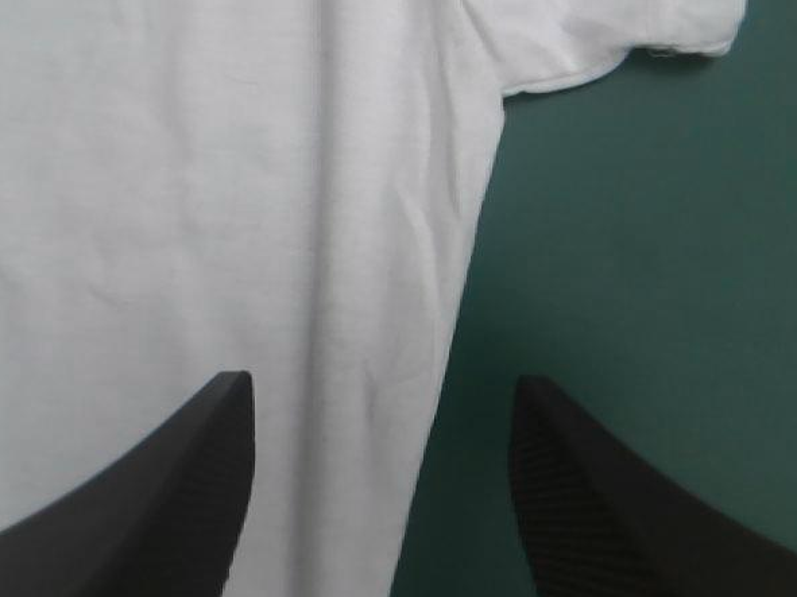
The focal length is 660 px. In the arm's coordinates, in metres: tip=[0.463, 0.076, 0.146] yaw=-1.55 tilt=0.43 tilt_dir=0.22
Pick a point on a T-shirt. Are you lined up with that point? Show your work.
T-shirt: pixel (188, 158)
Spot straight below the gripper: (397, 376)
Gap right in the image ~ -0.061 m
Gap up in the image ~ 0.060 m
Image right, in the arm's axes = (cos(yaw), sin(yaw)) = (cos(-1.55), sin(-1.55)) = (0.021, -1.000)
Image up, in the arm's axes = (-sin(yaw), cos(yaw)) = (1.000, 0.021)
Move = gap right * image right + gap up * image up = -0.061 * (0.021, -1.000) + 0.060 * (1.000, 0.021) = (0.059, 0.062) m
Target = tip + move = (0.463, 0.076) + (0.059, 0.062) = (0.522, 0.138) m
Distance to move = sqrt(0.059**2 + 0.062**2) = 0.086 m
Lined up (within 0.02 m)? 0.086 >= 0.02, so no
